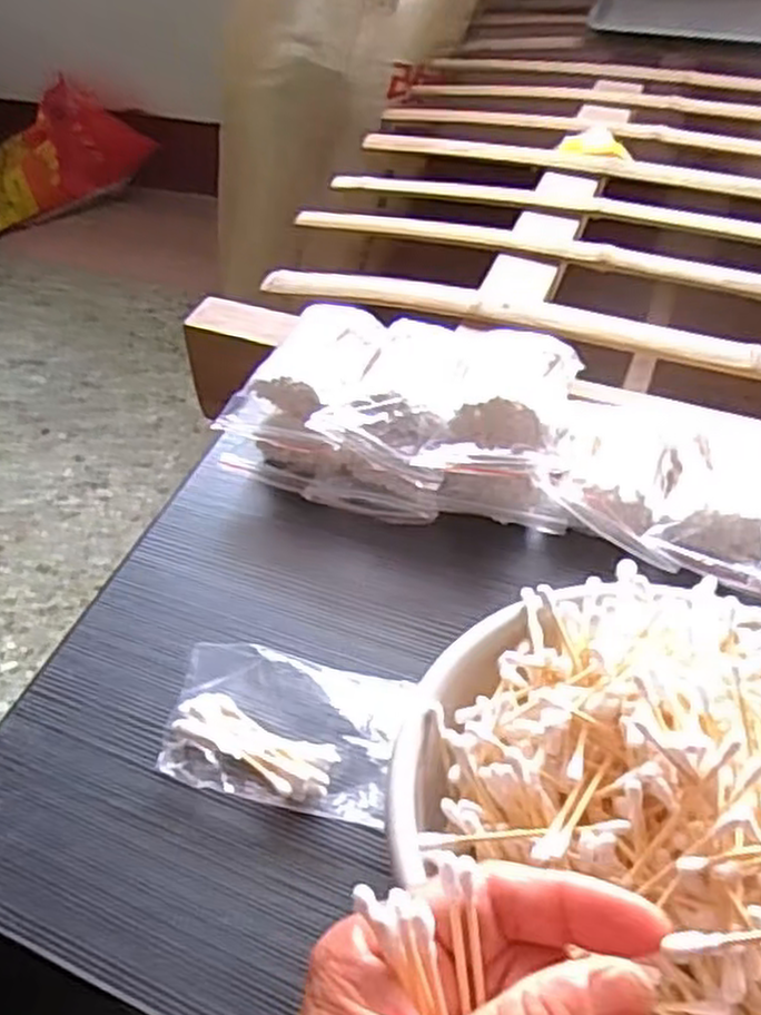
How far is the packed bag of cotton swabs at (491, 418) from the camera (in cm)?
46.4
